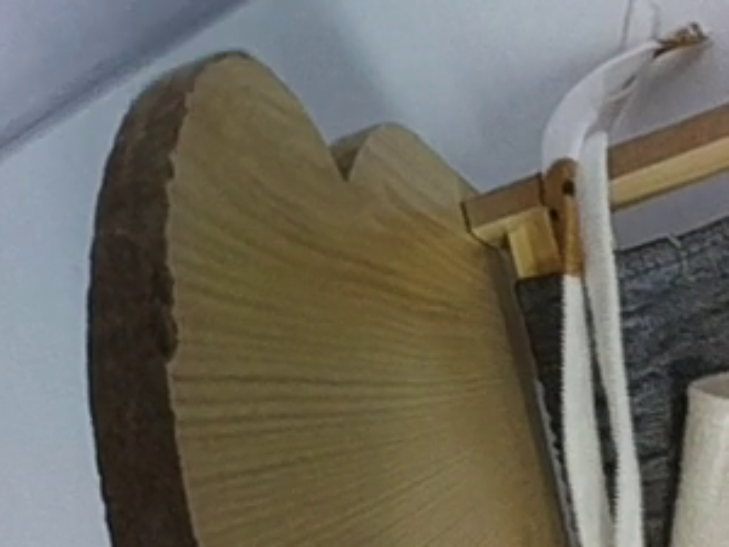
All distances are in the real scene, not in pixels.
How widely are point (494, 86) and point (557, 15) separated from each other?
41 millimetres

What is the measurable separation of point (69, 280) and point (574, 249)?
11.39 inches

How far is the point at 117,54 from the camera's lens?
1.354ft

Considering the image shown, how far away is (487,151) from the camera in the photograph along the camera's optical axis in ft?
1.102

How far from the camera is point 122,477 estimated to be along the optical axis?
0.204 ft

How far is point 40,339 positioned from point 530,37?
286mm

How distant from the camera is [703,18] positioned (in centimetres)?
30.8

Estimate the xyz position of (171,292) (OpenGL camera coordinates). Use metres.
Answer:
(-0.016, -0.002, -0.066)

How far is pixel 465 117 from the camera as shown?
13.43 inches

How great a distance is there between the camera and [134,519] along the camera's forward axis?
2.43 inches

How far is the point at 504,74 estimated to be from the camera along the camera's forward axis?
13.27 inches

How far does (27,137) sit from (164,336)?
41.1cm

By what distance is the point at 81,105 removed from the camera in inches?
16.45

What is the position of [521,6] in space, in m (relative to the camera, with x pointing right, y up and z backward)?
(0.068, 0.113, -0.337)

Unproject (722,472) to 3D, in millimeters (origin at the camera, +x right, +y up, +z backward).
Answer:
(116, -66, -247)

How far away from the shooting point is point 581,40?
32.6 centimetres
